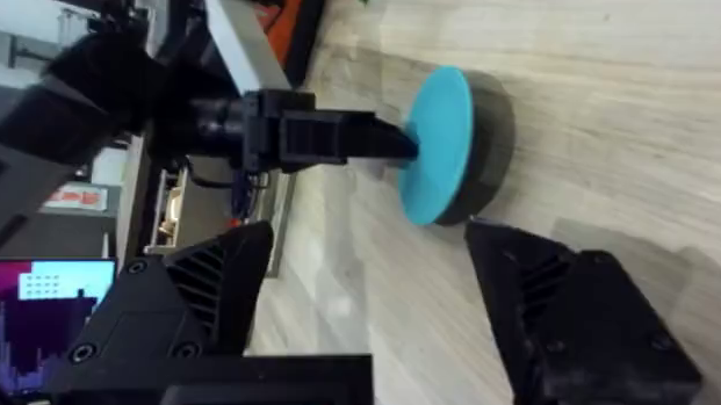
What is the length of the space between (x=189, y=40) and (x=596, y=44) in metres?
0.322

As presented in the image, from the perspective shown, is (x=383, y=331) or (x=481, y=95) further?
(x=383, y=331)

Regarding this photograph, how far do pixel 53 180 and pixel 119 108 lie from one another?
0.070 meters

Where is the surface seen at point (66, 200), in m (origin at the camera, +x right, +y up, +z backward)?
(-1.925, 0.016, -2.809)

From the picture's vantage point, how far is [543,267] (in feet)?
0.490

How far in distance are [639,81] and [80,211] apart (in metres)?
3.306

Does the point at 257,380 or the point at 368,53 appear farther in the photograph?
the point at 368,53

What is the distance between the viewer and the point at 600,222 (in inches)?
8.50

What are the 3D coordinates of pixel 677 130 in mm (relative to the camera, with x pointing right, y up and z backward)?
(144, 33, -191)

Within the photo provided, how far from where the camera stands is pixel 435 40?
1.129 ft

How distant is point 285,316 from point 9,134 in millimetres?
348

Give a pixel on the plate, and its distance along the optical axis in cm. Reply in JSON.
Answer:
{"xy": [440, 143], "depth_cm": 29.6}

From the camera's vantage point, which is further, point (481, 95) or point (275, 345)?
point (275, 345)

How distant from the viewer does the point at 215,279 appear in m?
0.155

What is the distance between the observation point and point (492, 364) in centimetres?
26.3

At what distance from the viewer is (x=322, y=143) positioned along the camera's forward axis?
12.29 inches

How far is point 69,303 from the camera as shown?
4.844 ft

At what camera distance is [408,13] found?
0.380 m
